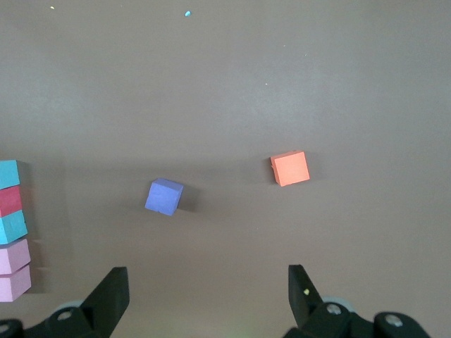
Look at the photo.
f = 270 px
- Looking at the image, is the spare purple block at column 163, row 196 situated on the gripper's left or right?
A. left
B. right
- A
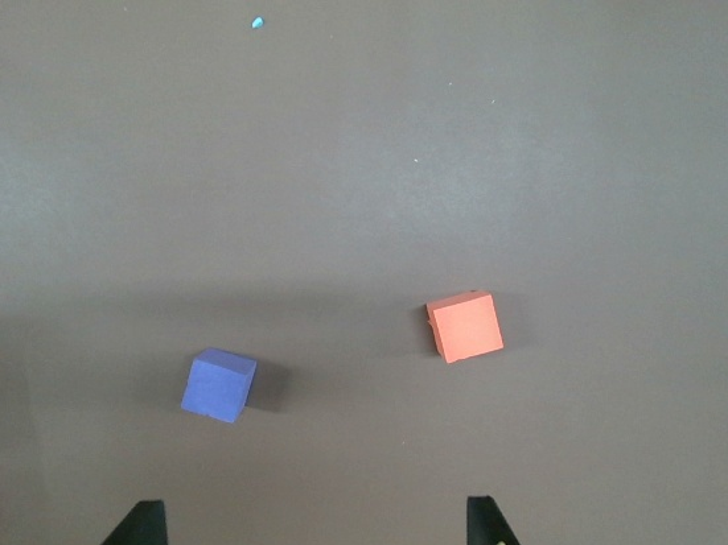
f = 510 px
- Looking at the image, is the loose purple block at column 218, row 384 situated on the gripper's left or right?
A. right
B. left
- B
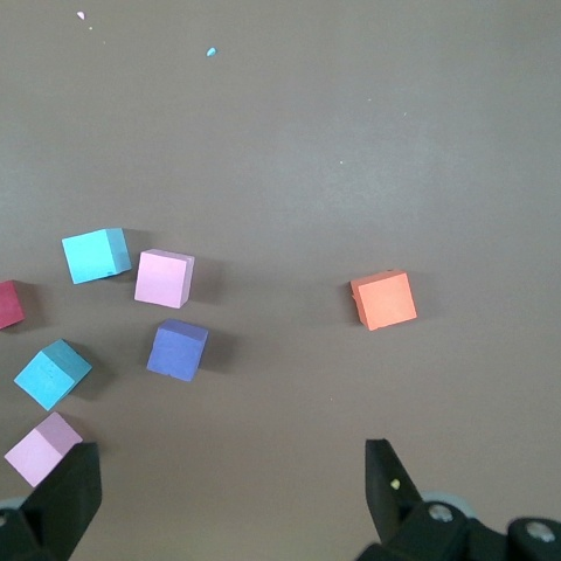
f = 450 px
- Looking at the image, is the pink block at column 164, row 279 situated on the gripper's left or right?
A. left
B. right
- A
